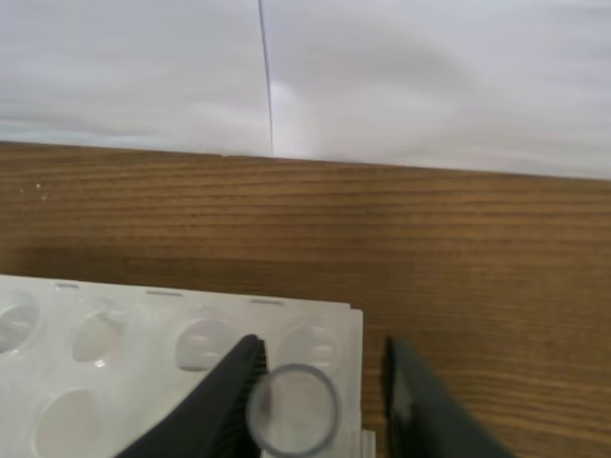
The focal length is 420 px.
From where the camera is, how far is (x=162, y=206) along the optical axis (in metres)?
0.262

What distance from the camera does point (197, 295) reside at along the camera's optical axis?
13.0cm

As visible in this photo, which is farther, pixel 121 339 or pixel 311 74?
pixel 311 74

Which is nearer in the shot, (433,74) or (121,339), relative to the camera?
(121,339)

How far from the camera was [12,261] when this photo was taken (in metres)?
0.244

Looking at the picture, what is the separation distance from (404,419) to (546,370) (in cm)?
17.6

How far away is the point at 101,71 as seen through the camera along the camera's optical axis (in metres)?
0.242

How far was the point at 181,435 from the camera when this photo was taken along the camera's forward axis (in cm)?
6.3

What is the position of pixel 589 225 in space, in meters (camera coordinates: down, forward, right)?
(-0.002, 0.253, 0.179)

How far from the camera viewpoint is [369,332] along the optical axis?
0.710 ft

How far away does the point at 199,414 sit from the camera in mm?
69

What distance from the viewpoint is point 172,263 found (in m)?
0.239

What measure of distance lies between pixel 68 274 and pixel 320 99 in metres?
0.173

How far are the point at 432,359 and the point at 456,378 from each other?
0.014 meters

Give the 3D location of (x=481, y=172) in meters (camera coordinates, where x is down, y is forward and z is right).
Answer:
(-0.038, 0.276, 0.119)

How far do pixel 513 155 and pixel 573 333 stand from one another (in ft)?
0.373

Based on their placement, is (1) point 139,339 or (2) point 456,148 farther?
(2) point 456,148
